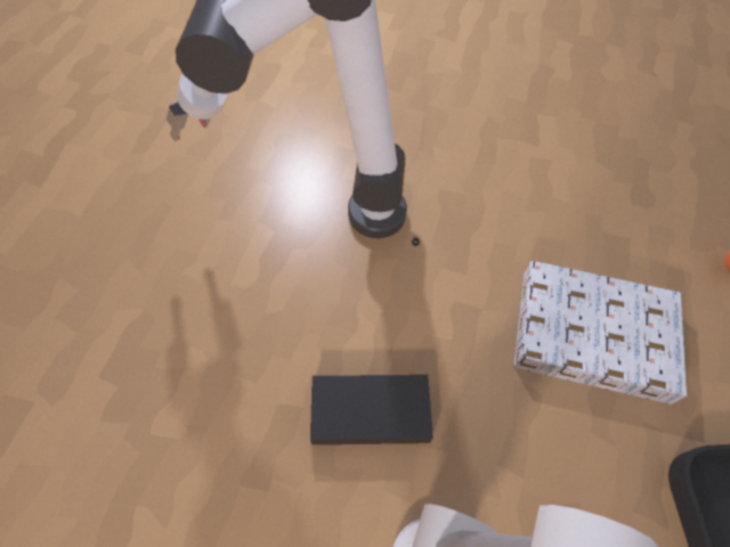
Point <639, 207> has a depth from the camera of 1180 mm.
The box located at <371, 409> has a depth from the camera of 899 mm.
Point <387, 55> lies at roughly 1418 mm from the camera.
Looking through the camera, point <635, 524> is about 860 mm away.
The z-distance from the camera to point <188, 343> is 999 mm.
